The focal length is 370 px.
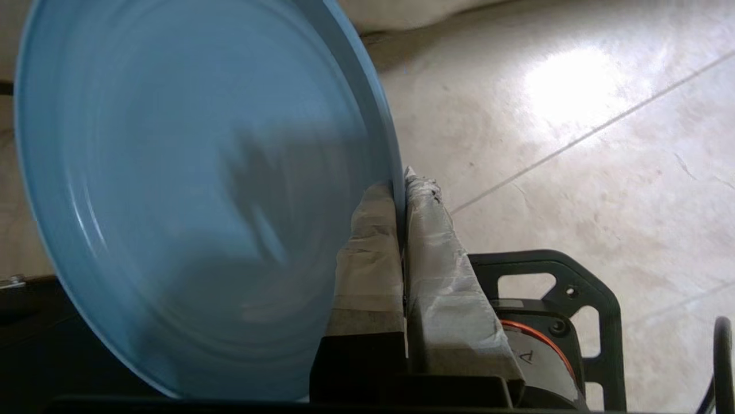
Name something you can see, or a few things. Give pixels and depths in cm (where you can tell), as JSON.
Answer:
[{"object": "tiled floor", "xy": [574, 144], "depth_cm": 65.7}, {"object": "plate", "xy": [190, 189]}]

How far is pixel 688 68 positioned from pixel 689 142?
4.70 inches

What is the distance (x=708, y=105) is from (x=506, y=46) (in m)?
0.335

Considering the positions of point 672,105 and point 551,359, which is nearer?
point 551,359

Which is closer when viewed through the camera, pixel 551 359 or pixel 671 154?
pixel 551 359

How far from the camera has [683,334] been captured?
0.680m

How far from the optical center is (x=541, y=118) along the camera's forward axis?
66.2cm

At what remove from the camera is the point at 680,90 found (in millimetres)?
597

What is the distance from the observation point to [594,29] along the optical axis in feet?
1.995

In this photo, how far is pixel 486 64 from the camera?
66.6 centimetres

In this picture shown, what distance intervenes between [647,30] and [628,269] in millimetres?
411

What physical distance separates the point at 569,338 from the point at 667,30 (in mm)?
640

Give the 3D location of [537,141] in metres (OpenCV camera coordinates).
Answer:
(0.307, -0.123, 0.672)

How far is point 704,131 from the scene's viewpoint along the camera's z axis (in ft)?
1.975

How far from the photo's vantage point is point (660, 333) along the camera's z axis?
69.0 cm

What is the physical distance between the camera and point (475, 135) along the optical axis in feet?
2.294

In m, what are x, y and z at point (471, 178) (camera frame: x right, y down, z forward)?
(0.198, -0.058, 0.718)
